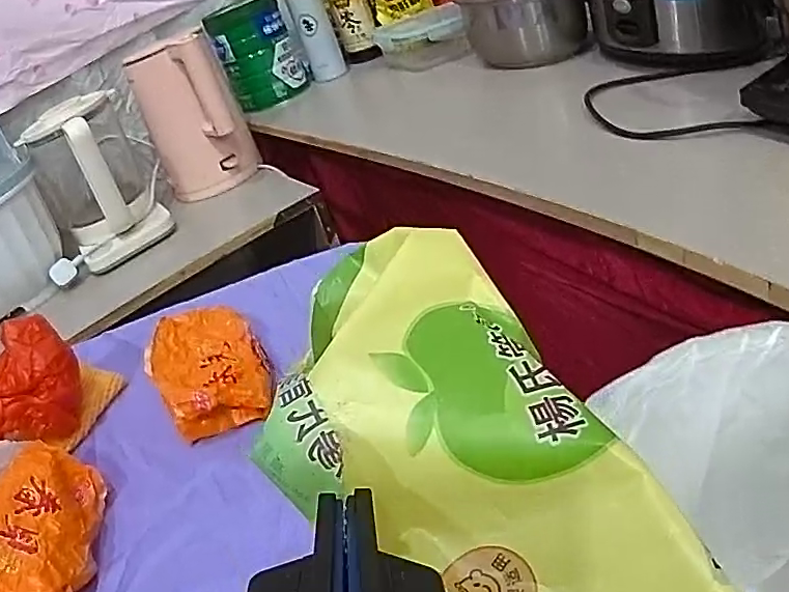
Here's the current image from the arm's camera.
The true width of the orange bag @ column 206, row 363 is 3.4 inches.
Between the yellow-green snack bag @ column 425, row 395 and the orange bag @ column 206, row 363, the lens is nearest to the yellow-green snack bag.
